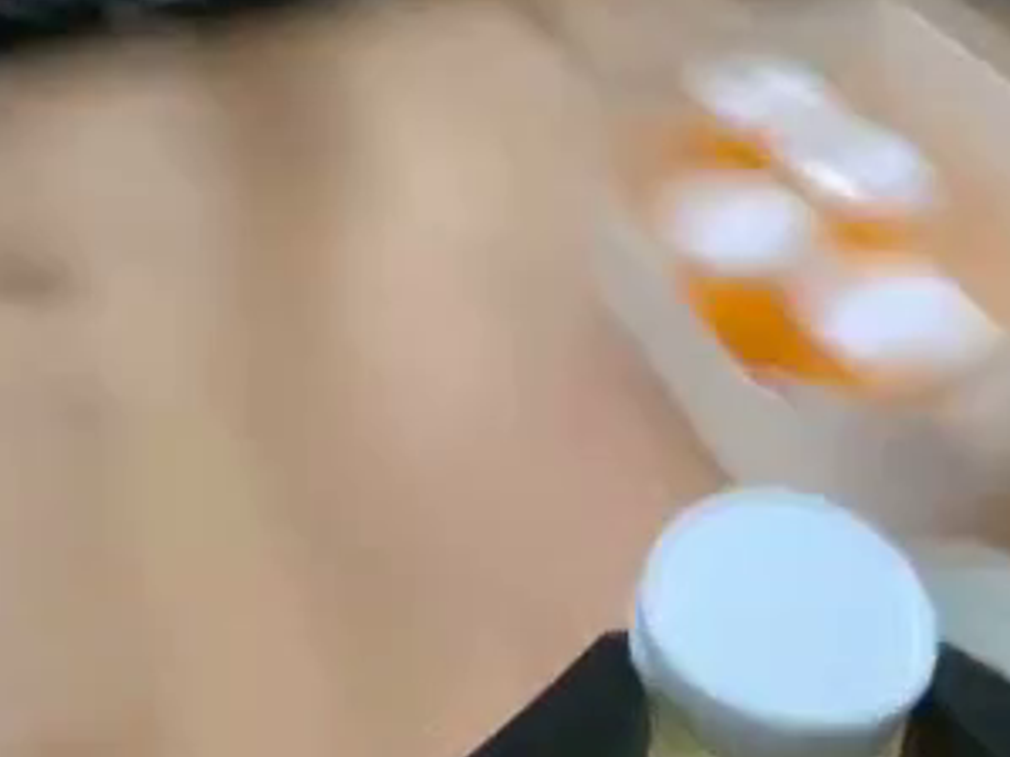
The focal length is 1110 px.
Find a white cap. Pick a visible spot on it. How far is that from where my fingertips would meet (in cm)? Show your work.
Where the fingertips would meet: at (768, 689), depth ~ 10.9 cm
White cap: at (785, 630), depth ~ 9.2 cm
Ahead = object depth - fingertip depth = 9.2 - 10.9 = -1.7 cm
Right of the fingertips ~ 0.0 cm
Down from the fingertips ~ -0.8 cm
Straight-line distance = sqrt(ahead**2 + right**2 + down**2) = sqrt((-1.7)**2 + 0.0**2 + (-0.8)**2) = 1.9 cm
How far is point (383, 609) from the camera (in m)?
0.340
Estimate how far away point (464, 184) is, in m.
0.497
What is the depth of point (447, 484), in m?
0.375
